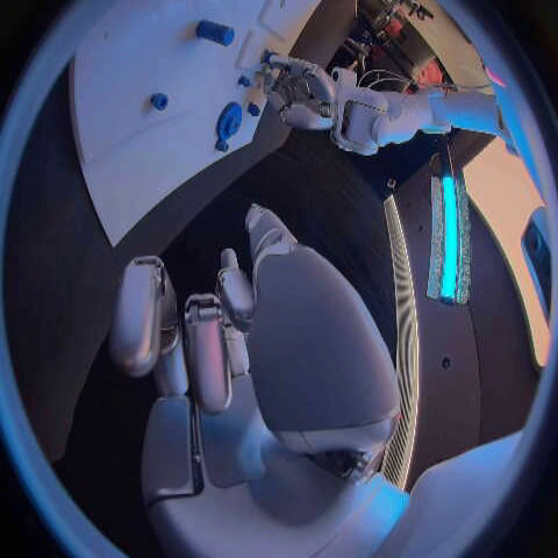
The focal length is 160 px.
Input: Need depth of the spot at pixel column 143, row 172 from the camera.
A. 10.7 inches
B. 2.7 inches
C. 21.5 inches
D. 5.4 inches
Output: D.
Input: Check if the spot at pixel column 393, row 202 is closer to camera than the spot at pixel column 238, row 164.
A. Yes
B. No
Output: B.
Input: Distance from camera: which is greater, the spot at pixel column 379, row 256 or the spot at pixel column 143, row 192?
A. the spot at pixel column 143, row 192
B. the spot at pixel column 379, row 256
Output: B.
